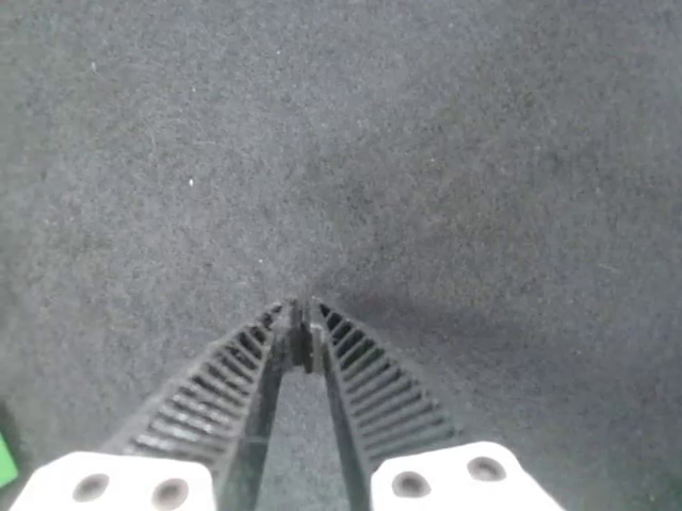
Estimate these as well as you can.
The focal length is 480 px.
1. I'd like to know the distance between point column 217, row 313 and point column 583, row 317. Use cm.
9.8
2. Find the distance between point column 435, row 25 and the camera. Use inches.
5.1
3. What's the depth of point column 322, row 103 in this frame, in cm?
13.4
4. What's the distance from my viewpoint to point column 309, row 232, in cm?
13.4
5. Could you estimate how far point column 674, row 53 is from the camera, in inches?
4.7
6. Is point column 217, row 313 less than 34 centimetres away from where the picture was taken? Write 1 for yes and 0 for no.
1
